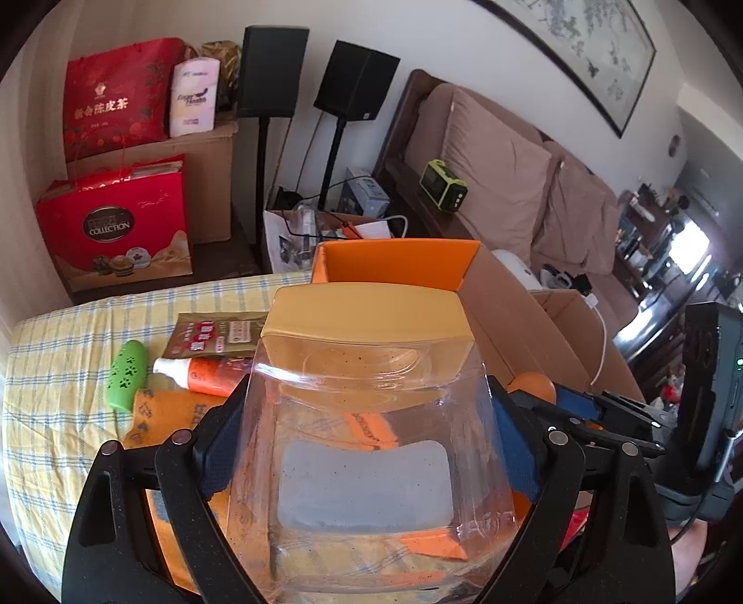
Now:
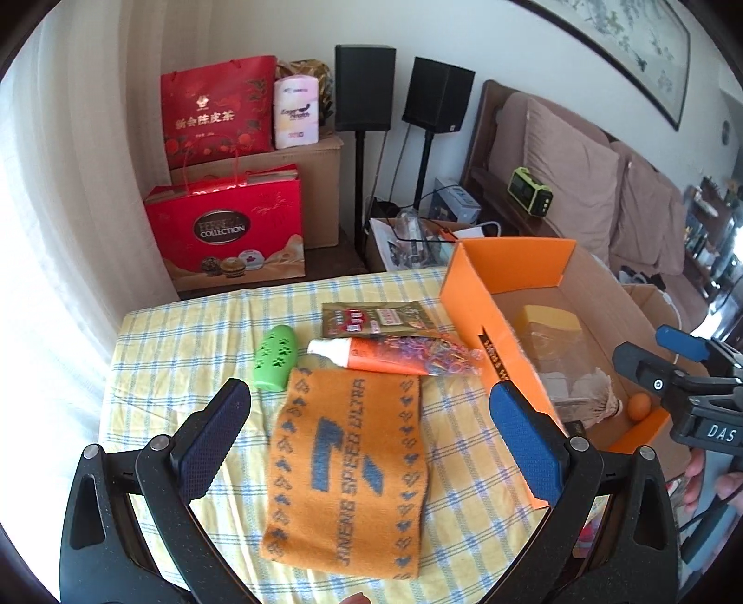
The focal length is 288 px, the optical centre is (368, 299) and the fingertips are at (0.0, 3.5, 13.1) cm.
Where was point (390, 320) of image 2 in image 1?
[239, 336]
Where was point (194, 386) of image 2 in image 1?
[64, 403]
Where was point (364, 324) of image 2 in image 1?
[210, 341]
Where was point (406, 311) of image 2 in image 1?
[259, 325]
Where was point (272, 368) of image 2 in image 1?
[119, 389]
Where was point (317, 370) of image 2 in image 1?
[161, 393]
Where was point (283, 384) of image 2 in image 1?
[129, 406]
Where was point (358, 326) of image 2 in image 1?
[202, 343]
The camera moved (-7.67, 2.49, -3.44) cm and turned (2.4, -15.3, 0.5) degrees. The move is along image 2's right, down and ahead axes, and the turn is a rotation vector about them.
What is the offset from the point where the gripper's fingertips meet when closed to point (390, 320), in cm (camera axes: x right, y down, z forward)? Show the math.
Match in image 1: (239, 336)
Lens distortion: too large to triangulate
Depth ~ 31.6 cm
Right of the camera = (x - centre x) * depth / focal length = (390 - 368) * 31.6 / 288 = 2.4 cm
Down from the camera = (y - centre y) * depth / focal length = (320 - 299) * 31.6 / 288 = 2.3 cm
Offset = (right, down, depth) - fingertips = (2.4, 2.3, 31.6) - (0.0, 3.5, 13.1) = (2.4, -1.2, 18.5) cm
Between the fingers? no
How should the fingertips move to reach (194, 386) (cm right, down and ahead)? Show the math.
Match in image 1: (64, 403)
Lens distortion: too large to triangulate
Depth ~ 25.3 cm
Right of the camera ~ -18.4 cm
Down from the camera ~ 9.1 cm
Offset = (right, down, depth) - fingertips = (-18.4, 9.1, 25.3) - (0.0, 3.5, 13.1) = (-18.4, 5.6, 12.2) cm
Between the fingers? no
